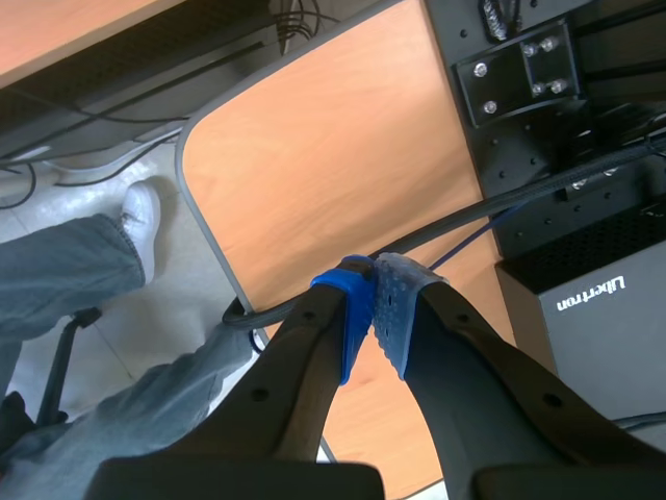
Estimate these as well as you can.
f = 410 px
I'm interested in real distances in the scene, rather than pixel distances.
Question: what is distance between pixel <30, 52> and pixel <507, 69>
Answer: 0.374 meters

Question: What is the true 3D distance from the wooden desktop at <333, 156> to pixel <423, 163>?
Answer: 0.079 meters

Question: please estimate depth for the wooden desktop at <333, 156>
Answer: 0.350 meters

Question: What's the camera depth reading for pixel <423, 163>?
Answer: 0.360 meters

